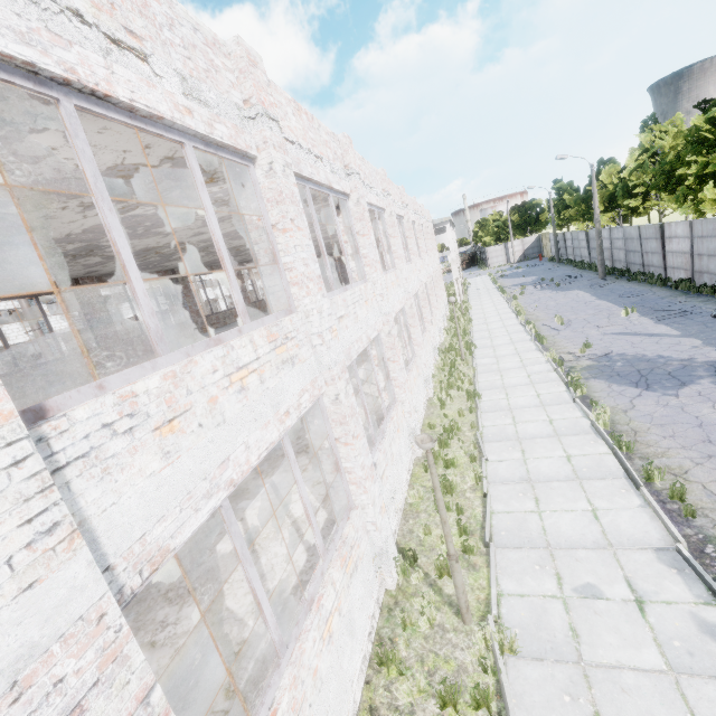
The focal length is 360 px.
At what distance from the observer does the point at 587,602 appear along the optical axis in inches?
219

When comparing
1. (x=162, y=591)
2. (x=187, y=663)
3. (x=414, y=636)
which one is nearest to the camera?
(x=187, y=663)

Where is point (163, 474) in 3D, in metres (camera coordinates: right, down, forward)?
(-1.50, 0.91, 2.77)

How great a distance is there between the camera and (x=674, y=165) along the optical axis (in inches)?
993

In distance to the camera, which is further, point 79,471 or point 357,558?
point 357,558

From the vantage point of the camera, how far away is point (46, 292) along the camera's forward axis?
458 inches

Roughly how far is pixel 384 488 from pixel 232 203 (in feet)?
23.6

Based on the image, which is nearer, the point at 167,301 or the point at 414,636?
the point at 414,636

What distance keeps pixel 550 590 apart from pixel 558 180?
67483 millimetres

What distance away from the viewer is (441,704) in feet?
15.5

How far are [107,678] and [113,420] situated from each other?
1.47 m

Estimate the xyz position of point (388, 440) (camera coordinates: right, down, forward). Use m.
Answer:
(0.74, 1.97, 8.59)

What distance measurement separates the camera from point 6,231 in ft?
20.2

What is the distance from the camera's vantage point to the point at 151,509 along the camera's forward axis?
263cm

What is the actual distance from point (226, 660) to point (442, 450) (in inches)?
277

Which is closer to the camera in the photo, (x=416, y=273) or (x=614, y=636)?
(x=614, y=636)

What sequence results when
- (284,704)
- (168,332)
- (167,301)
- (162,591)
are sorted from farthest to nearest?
1. (167,301)
2. (168,332)
3. (162,591)
4. (284,704)

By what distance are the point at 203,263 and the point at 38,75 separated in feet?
52.2

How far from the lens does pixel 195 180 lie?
3.90 metres

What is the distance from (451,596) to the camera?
626 cm

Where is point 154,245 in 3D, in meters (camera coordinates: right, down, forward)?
(-5.92, -3.28, 10.43)

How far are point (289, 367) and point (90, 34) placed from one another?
353 centimetres

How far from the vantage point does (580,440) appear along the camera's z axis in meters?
9.60
